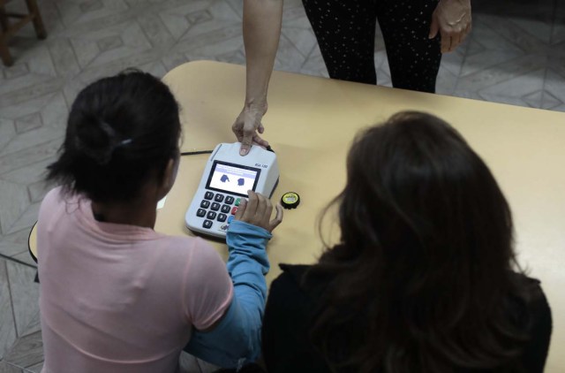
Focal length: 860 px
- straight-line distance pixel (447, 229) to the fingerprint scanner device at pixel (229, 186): 0.59 m
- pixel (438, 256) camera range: 1.18 m
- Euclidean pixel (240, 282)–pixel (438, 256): 0.44 m
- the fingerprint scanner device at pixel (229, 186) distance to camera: 1.66 m
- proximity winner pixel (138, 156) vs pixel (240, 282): pixel (138, 156)
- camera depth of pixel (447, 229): 1.17 m
